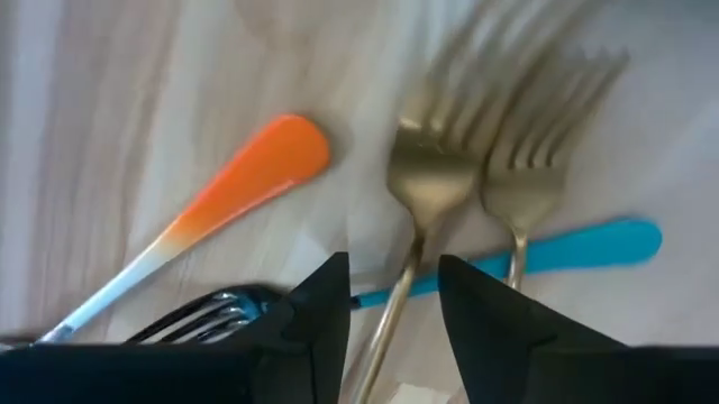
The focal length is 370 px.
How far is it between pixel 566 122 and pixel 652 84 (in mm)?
23

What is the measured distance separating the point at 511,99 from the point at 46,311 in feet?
0.492

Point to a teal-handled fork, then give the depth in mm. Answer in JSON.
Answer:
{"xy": [584, 247], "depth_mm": 117}

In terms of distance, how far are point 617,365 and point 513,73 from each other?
0.231 ft

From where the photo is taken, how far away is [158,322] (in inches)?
4.58

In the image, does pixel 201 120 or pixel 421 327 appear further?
pixel 421 327

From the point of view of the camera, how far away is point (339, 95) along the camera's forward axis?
0.088 m

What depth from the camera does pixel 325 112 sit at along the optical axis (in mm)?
90

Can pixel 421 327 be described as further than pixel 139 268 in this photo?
Yes

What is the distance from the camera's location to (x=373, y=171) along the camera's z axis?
0.323 ft

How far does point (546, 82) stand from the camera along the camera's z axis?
0.298 feet

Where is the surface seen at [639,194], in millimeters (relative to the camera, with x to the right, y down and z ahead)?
(85, -3, 110)

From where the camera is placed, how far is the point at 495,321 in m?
0.070

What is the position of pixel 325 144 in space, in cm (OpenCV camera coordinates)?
(-1.0, -1.6, 9.3)

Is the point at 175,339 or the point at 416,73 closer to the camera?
the point at 416,73

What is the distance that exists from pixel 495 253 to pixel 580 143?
0.040 m

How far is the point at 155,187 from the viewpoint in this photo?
0.095 m

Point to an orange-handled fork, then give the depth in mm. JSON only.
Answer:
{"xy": [243, 178], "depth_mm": 95}

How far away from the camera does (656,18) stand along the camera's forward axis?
0.086 meters
